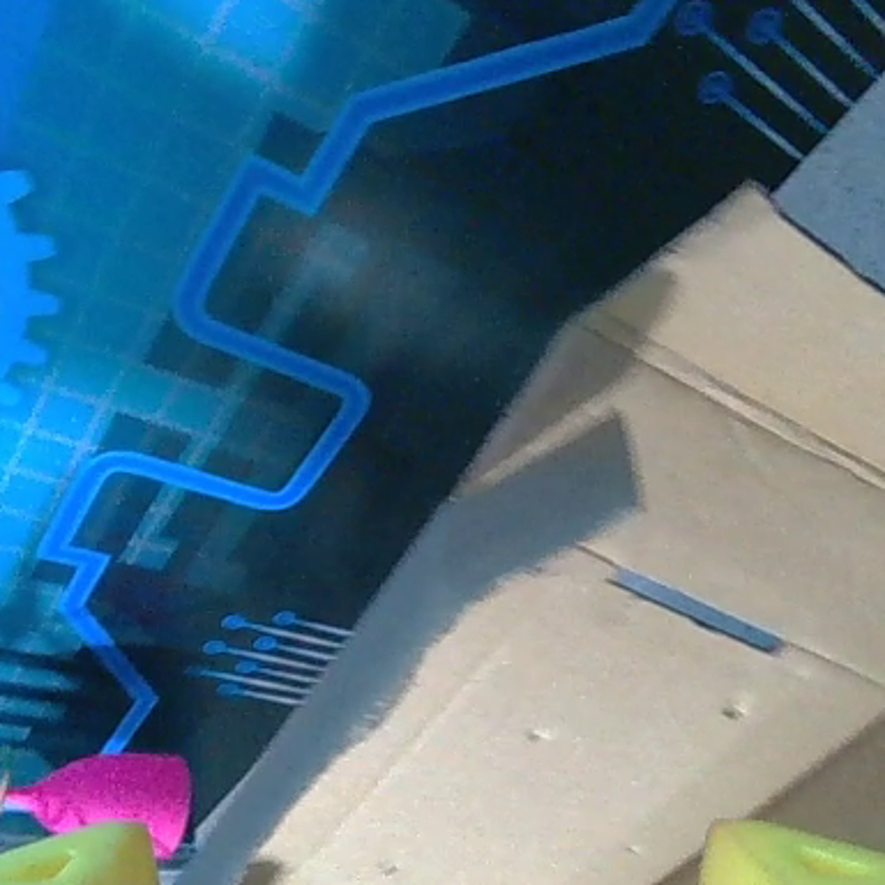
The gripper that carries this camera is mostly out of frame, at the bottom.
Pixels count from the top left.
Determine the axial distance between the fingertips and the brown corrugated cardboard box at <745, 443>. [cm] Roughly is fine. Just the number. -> 14
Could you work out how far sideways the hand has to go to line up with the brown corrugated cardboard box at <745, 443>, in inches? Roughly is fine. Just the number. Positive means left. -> -3
